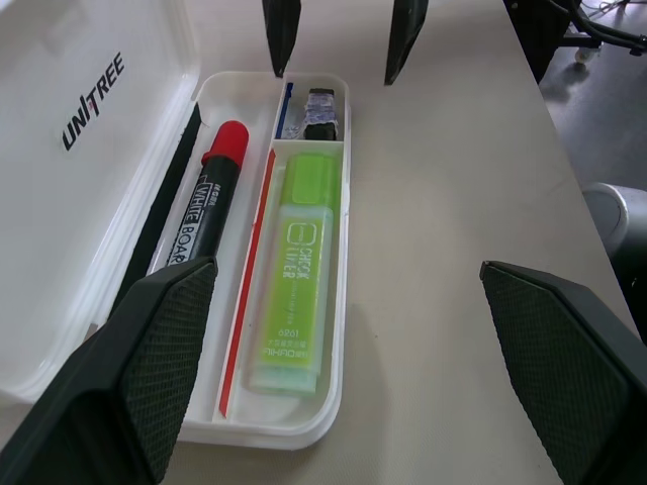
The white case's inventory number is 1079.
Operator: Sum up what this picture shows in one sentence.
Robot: The picture shows an open white pencil case holding a marker and a highlighter on a pale table, with black gripper parts around it.
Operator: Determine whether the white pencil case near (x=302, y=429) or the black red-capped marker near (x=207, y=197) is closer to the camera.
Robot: It's the white pencil case.
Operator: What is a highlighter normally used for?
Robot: It is used to mark important text with a bright, see-through colour.
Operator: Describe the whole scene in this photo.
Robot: An open white case with the word UNITREE on its lid sits on a pale tabletop. Inside are a black whiteboard marker with a red cap, a lime-green highlighter and a few small items in a compartment at the far end. Dark gripper parts show at the edges, and a grey floor with some cables is visible at the upper right.
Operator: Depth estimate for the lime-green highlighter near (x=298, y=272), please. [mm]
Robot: Somewhere near 157 mm.
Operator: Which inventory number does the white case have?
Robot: The white case's inventory number is 1079.
